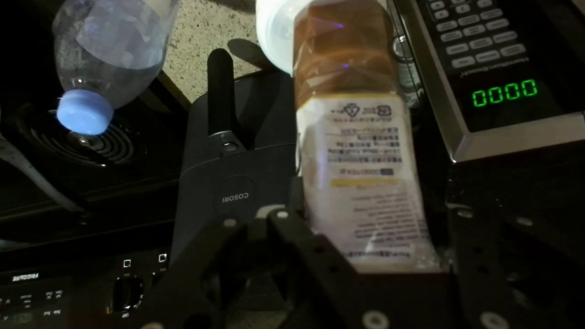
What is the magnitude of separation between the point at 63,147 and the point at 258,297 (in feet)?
1.371

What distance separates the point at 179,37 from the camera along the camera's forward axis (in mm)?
479

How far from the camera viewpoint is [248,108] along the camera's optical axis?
0.476 meters

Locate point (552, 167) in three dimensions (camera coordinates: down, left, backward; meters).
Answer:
(0.002, -0.194, -0.252)

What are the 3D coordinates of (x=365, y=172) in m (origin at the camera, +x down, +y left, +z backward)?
(0.003, -0.030, -0.139)

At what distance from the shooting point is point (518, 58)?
0.270 metres

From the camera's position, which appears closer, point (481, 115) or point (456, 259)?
point (456, 259)

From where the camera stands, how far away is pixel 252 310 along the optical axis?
0.576m

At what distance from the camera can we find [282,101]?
0.472 metres

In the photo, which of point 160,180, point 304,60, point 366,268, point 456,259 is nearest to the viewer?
point 456,259

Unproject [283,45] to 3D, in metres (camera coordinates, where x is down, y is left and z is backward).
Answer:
(-0.082, 0.008, -0.228)

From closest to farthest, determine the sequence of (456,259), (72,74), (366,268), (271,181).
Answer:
(456,259)
(366,268)
(72,74)
(271,181)

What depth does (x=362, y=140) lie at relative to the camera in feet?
0.474

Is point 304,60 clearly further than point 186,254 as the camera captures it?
Yes

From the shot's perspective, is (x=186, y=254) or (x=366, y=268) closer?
(x=186, y=254)

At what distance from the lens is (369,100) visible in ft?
0.500

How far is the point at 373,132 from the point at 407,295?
7.7cm

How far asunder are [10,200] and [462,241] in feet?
2.830

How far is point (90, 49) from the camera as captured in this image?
0.246m

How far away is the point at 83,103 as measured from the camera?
0.741 feet

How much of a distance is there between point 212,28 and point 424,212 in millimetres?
419

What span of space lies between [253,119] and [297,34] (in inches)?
11.03

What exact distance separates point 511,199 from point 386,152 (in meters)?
0.215
